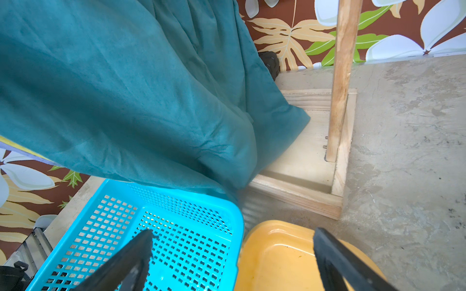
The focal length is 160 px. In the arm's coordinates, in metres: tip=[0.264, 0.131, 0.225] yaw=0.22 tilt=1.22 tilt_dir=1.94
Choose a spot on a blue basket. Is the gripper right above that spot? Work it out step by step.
Blue basket: pixel (176, 226)
Where the gripper would land: (284, 277)
Error right in the picture ≈ -0.216 m
Error up in the picture ≈ 0.089 m
Picture right, in the arm's axes = (cos(yaw), sin(yaw)) = (cos(0.22), sin(0.22)) = (0.976, 0.218)
Picture up, in the arm's axes = (-sin(yaw), cos(yaw)) = (-0.218, 0.976)
Move = error right * picture right + error up * picture up = -0.216 * (0.976, 0.218) + 0.089 * (-0.218, 0.976) = (-0.230, 0.040) m
Target = tip + move = (0.264, 0.131) + (-0.230, 0.040) = (0.034, 0.171) m
Distance to move = sqrt((-0.230)^2 + 0.040^2) = 0.233 m
Lined up (within 0.02 m)? 0.233 >= 0.02, so no
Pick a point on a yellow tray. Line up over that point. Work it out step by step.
Yellow tray: pixel (277, 252)
Where the gripper would land: (284, 277)
Error right in the picture ≈ -0.004 m
Error up in the picture ≈ 0.031 m
Picture right, in the arm's axes = (cos(yaw), sin(yaw)) = (cos(0.22), sin(0.22)) = (0.976, 0.218)
Picture up, in the arm's axes = (-sin(yaw), cos(yaw)) = (-0.218, 0.976)
Move = error right * picture right + error up * picture up = -0.004 * (0.976, 0.218) + 0.031 * (-0.218, 0.976) = (-0.011, 0.029) m
Target = tip + move = (0.264, 0.131) + (-0.011, 0.029) = (0.253, 0.160) m
Distance to move = sqrt((-0.011)^2 + 0.029^2) = 0.031 m
Lined up to begin with (within 0.02 m)? 0.031 >= 0.02, so no
